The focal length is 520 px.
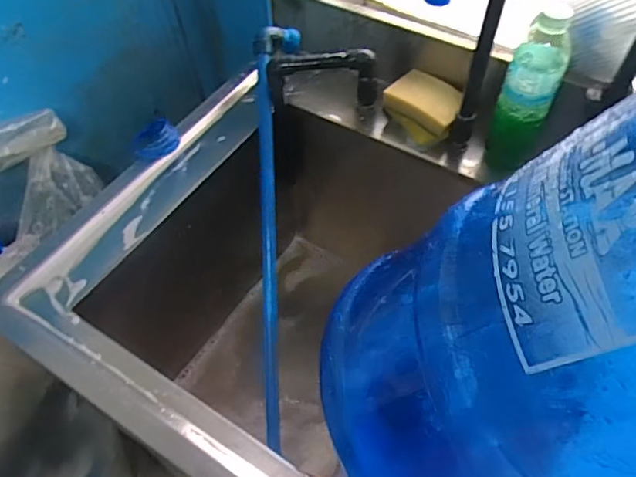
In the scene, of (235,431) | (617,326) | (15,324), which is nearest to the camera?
(617,326)

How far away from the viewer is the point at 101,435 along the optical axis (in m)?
0.732

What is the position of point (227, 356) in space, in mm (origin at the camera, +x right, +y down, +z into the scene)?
(-164, 213, 943)

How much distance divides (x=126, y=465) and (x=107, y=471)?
0.236 ft

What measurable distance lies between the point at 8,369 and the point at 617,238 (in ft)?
2.165

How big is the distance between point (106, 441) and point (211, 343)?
244 mm

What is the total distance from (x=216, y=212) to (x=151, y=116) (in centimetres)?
22.7

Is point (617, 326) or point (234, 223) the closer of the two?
point (617, 326)

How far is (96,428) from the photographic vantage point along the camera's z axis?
2.391 feet

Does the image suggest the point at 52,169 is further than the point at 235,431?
Yes

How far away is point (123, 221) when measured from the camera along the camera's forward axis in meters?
0.669

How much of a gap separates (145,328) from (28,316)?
247 mm

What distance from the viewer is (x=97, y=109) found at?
86.3 centimetres

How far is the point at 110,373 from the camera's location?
1.792ft

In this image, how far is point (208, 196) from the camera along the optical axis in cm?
89.7

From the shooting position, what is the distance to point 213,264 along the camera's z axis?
0.931 meters

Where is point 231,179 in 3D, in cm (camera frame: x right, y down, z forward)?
(-15.5, -10.5, 92.9)

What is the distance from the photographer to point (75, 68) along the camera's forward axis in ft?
2.598

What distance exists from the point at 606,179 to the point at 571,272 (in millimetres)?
44

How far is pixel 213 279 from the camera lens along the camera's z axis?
0.936 metres

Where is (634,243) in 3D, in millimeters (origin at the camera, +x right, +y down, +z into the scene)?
(128, 2, 211)

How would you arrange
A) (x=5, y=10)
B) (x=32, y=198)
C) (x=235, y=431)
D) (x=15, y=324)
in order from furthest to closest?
(x=32, y=198) > (x=5, y=10) > (x=15, y=324) > (x=235, y=431)

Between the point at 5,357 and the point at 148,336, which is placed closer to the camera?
the point at 5,357
